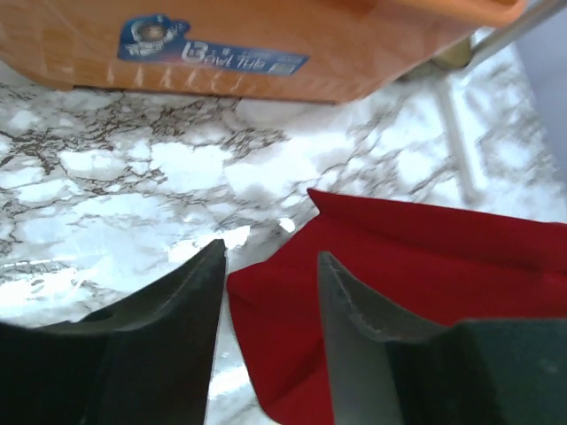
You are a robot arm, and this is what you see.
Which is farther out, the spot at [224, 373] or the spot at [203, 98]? The spot at [203, 98]
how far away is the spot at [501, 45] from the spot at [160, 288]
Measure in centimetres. Around 47.9 cm
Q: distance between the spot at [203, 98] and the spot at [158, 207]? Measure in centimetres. Around 10.4 cm
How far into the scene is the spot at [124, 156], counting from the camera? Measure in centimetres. Around 25.0 cm
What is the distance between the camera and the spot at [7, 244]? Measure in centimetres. Around 20.5 cm
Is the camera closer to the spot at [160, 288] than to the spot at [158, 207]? Yes
